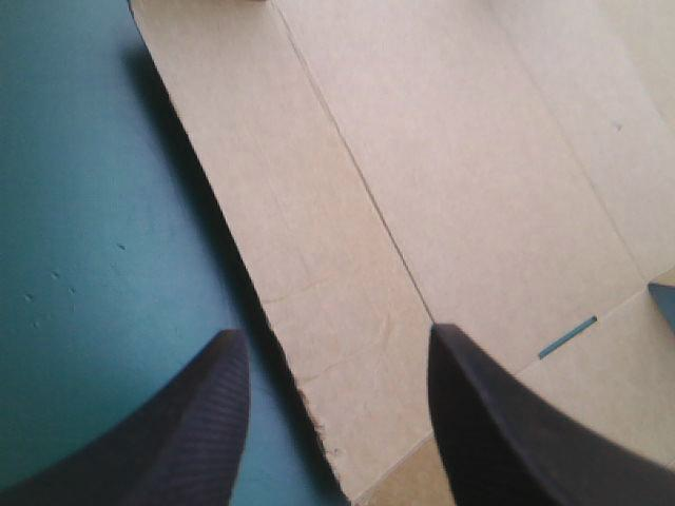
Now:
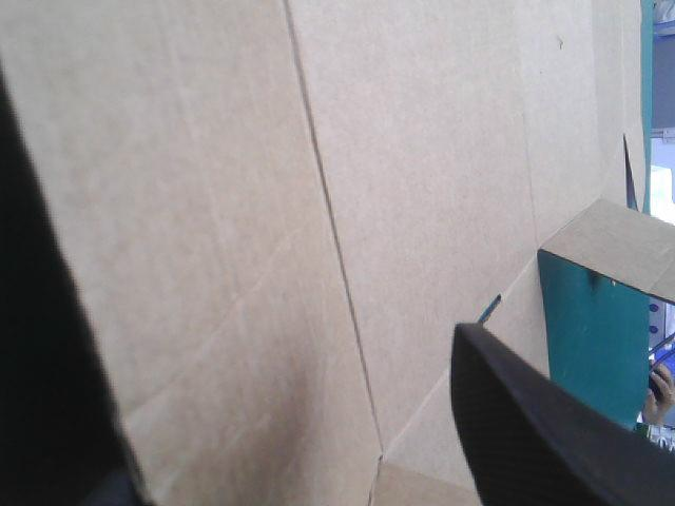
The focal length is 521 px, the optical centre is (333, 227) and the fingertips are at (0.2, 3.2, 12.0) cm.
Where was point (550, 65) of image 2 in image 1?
[610, 145]
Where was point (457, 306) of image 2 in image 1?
[536, 319]
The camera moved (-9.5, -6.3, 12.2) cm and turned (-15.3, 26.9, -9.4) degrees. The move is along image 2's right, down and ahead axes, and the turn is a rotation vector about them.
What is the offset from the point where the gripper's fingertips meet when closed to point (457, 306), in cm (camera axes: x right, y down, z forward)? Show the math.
Match in image 1: (536, 319)
Lens distortion: small
With the camera's turn undone = (536, 319) rotated by (15.3, -26.9, 9.4) degrees = (275, 186)
Parallax in x = 275 - 457 = -182 px
Pixels from centre = 275 - 333 = -58 px
Depth = (focal length * move right - pixels from centre * move ahead) / parallax = (521 * (-9.5) - (-58) * 12.2) / (-182) = (-4949.5 - (-707.6)) / (-182) = -4241.9 / (-182) = 23.3 cm
Right of the camera = (x - centre x) * depth / focal length = (457 - 333) * 23.3 / 521 = 5.5 cm
Down from the camera = (y - centre y) * depth / focal length = (306 - 227) * 23.3 / 521 = 3.5 cm
From the fingertips = (right, down, depth) - fingertips = (5.5, 3.5, 23.3) - (0.2, 3.2, 12.0) = (5.3, 0.3, 11.3) cm
Between the fingers? no
